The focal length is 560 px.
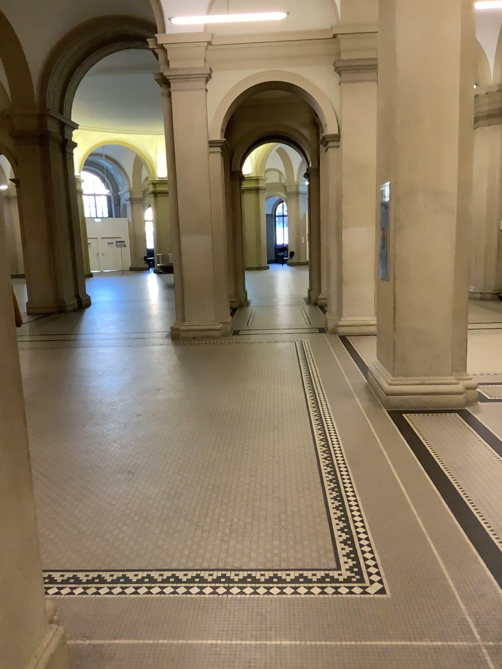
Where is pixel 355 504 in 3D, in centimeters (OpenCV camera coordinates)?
(63, 106, 332)

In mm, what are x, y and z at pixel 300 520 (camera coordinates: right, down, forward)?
(290, 1101, 3170)

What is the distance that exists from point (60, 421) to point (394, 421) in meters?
2.95

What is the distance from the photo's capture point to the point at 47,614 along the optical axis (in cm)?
204

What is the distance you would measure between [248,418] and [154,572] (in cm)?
231

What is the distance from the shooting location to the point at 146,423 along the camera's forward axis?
4891mm

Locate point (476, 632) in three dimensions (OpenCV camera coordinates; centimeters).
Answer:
(91, 123, 225)

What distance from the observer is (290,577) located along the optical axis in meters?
2.64

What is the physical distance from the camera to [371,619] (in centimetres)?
234

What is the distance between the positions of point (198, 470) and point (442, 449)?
179 centimetres

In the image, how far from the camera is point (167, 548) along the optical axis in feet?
9.59

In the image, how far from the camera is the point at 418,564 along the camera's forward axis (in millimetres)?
2705

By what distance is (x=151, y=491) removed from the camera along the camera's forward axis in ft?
11.8

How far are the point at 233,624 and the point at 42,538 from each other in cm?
128

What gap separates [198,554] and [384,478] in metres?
1.41

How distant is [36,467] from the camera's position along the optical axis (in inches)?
157

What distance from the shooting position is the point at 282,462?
399cm
